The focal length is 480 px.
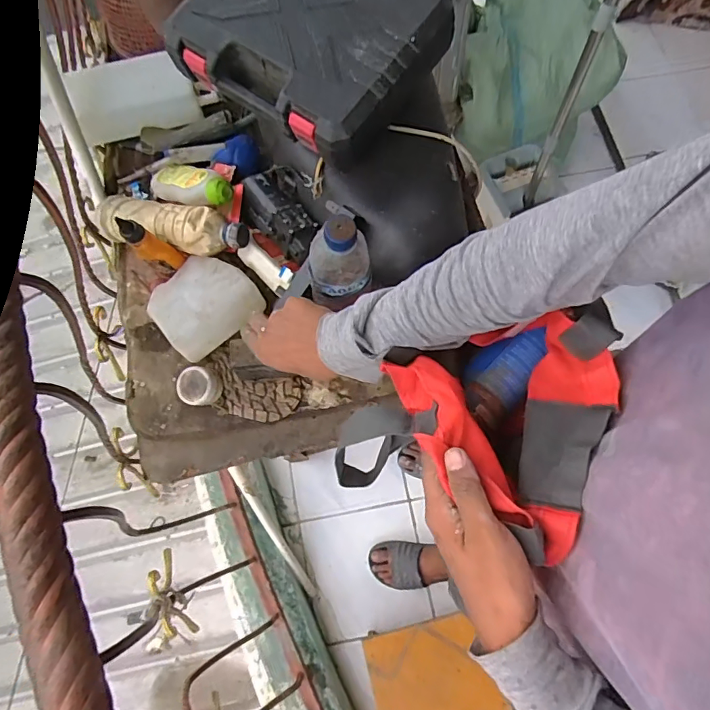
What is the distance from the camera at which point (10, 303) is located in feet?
1.532

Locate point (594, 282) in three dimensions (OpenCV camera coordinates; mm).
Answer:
(167, -50, 338)

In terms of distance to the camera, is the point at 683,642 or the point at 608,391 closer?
the point at 683,642

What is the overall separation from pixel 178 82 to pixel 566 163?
1.257 m

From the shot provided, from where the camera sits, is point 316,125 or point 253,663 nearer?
point 316,125

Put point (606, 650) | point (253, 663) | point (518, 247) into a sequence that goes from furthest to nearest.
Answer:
point (253, 663)
point (518, 247)
point (606, 650)

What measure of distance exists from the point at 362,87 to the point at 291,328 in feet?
0.983

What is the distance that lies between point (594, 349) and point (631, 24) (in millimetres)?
1875

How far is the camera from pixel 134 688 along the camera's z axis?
206.3 cm

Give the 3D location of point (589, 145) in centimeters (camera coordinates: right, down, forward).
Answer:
(73.9, -66.0, 152.4)

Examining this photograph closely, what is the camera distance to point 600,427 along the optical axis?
376 millimetres

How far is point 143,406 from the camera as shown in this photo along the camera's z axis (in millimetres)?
646

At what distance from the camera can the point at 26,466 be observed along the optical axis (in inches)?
16.36

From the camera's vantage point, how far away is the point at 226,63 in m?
0.601

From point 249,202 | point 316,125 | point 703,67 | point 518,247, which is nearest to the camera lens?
point 518,247

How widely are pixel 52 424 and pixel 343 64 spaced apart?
2.529 meters

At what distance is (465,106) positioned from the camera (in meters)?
1.326

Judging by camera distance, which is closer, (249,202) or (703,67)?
(249,202)

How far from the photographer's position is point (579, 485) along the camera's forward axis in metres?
0.352

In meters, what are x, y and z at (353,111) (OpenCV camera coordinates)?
(-0.001, -0.280, 0.559)

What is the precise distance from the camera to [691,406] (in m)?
0.282

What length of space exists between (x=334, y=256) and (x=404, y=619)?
1.125 meters

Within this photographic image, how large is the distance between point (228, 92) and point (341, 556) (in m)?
1.107
